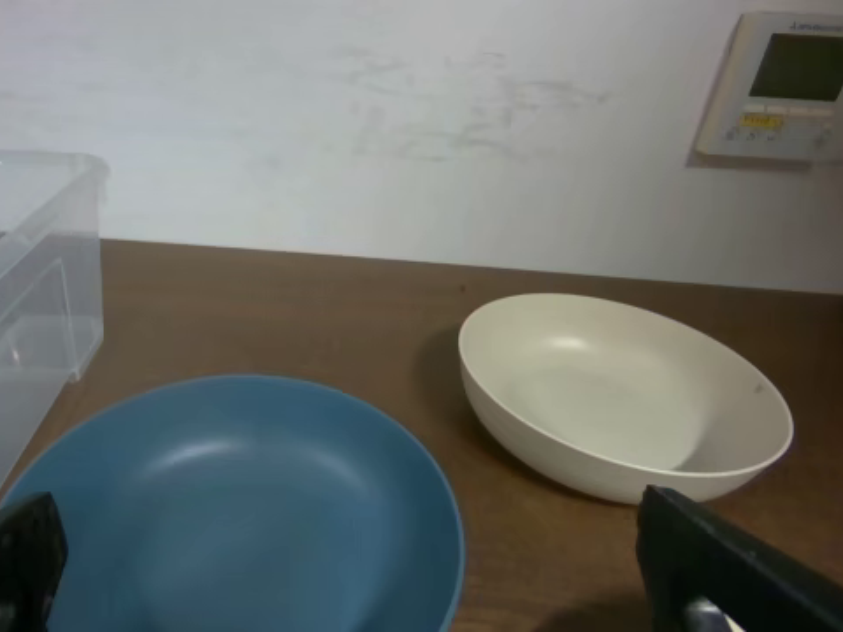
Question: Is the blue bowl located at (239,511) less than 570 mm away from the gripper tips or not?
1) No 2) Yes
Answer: 2

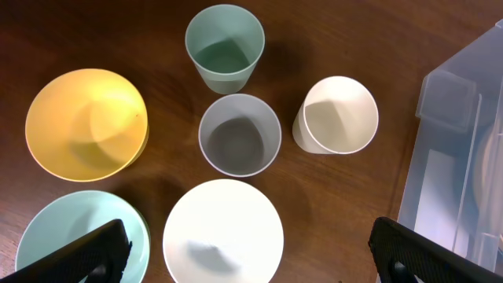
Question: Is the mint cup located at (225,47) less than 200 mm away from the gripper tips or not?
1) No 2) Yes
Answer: 1

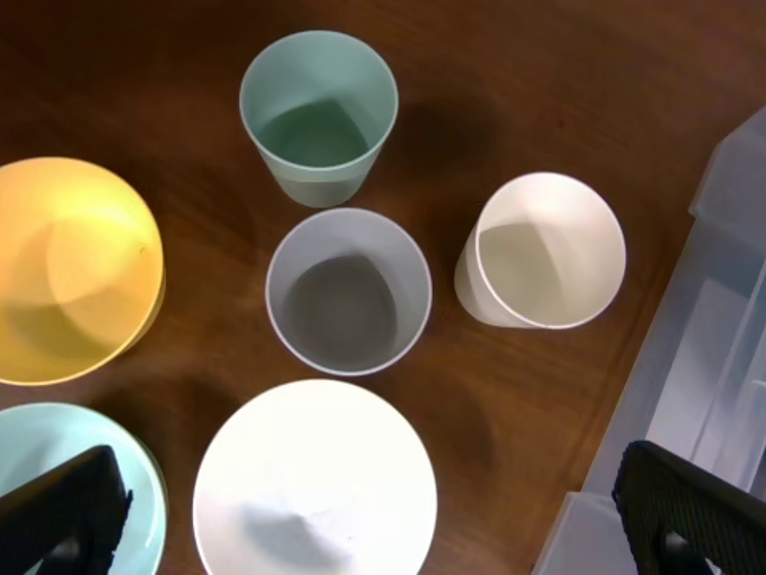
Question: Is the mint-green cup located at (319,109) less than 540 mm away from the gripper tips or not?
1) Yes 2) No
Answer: 1

